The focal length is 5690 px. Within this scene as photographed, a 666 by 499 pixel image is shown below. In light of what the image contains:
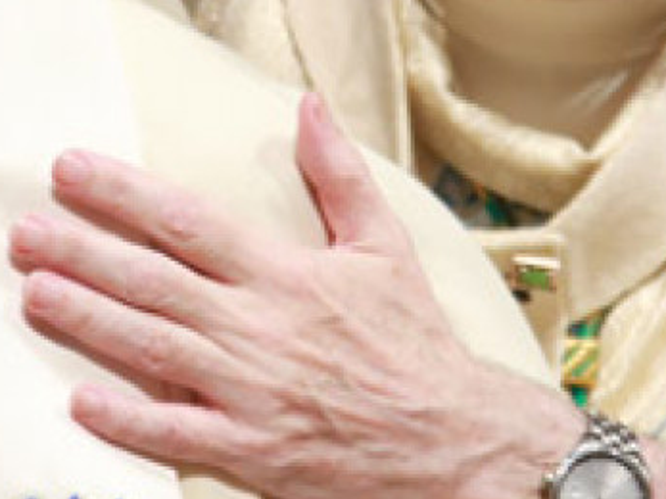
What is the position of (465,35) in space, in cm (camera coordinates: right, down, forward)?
(15, -24, 627)

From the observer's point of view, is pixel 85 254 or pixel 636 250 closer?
pixel 85 254

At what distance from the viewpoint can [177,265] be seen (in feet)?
13.9

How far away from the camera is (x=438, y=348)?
178 inches

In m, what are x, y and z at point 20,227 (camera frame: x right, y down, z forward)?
(-0.23, -0.02, 4.19)

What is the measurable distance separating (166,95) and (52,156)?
5.8 inches

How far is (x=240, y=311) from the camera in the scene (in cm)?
429

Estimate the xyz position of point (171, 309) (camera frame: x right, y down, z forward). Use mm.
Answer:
(-120, 45, 4250)

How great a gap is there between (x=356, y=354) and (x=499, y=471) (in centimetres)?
19

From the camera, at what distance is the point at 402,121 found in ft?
20.1

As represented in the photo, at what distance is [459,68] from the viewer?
20.7ft

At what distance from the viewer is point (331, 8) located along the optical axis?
6.34m

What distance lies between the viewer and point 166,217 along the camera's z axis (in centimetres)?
424

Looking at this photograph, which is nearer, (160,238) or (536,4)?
(160,238)

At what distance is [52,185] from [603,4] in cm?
191

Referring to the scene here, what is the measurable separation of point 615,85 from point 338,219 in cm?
181

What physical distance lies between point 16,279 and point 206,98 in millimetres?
286

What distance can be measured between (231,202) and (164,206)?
0.13 metres

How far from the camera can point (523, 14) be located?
20.2 feet

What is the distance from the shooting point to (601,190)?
19.7ft
